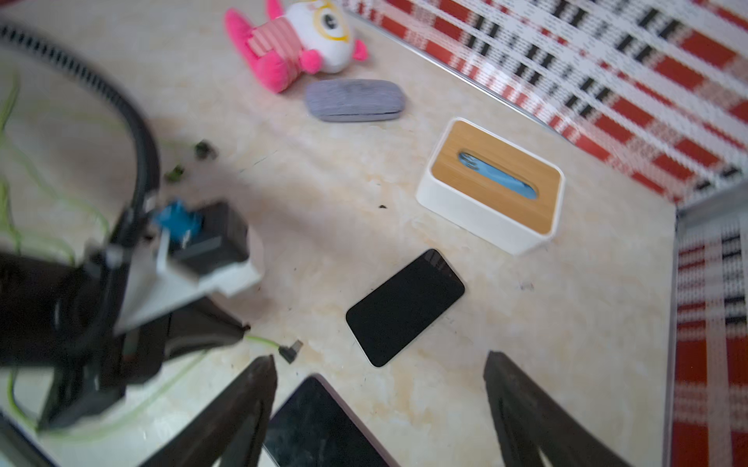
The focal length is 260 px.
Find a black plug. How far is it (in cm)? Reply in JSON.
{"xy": [289, 352], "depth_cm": 28.2}
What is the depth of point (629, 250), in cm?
42.3
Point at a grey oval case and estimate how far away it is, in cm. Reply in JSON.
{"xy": [339, 99], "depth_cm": 40.0}
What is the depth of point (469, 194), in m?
0.337
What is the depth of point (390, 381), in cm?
29.2
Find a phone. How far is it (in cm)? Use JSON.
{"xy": [406, 304], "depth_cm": 32.1}
